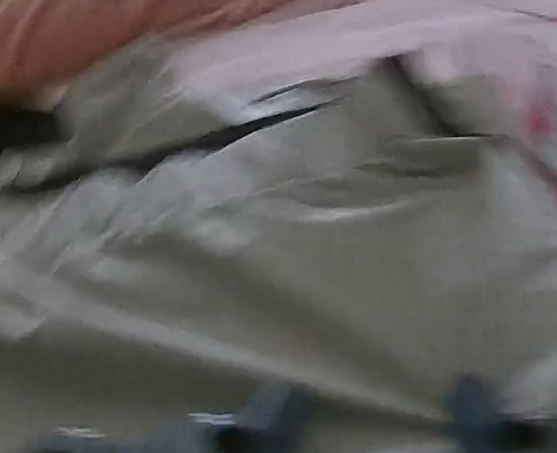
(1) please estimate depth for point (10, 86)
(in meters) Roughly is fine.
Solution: The camera is 0.74 m from point (10, 86).
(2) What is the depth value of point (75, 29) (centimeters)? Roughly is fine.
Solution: The camera is 74 cm from point (75, 29).
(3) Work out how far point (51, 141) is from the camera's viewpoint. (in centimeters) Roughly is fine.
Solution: The depth is 37 cm.
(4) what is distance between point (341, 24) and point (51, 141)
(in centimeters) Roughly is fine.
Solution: Approximately 26 cm.
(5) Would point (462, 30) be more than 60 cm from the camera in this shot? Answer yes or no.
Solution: no
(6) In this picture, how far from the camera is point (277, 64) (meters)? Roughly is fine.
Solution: 0.43 m from the camera.
